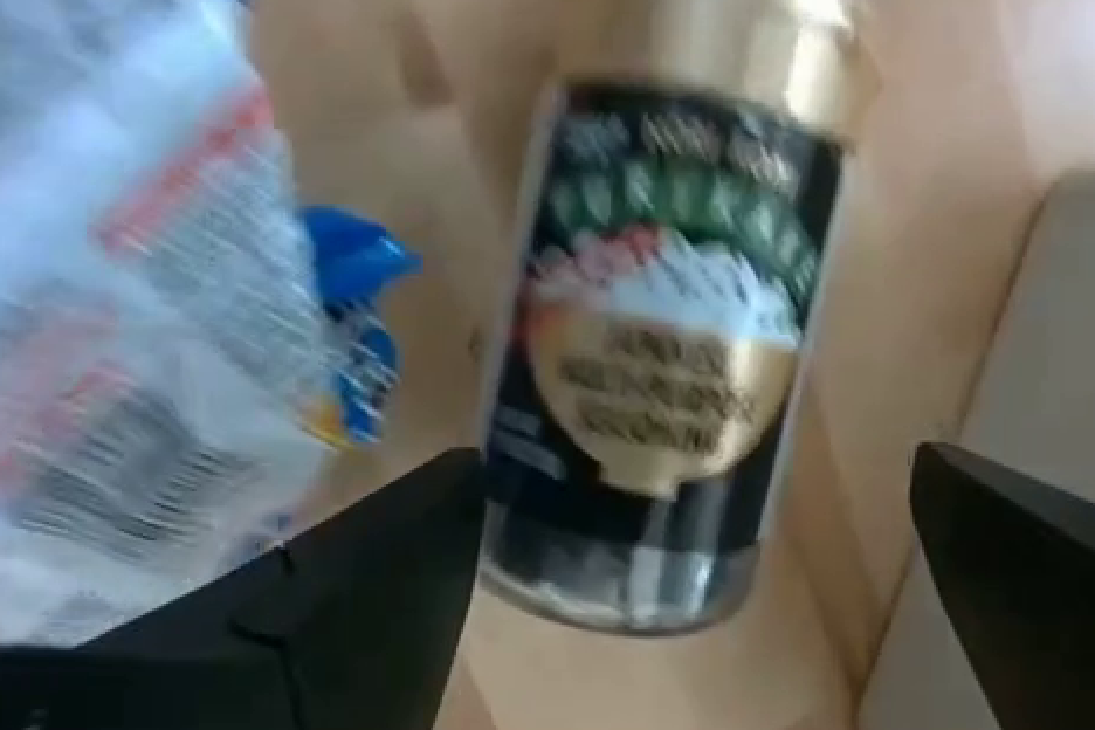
<question>How wide does the dark label located at (686, 190) measure? Roughly is fine.</question>
<answer>5 cm</answer>
<question>Let me know the length of the dark label located at (686, 190). Roughly is fine.</question>
<answer>7 cm</answer>
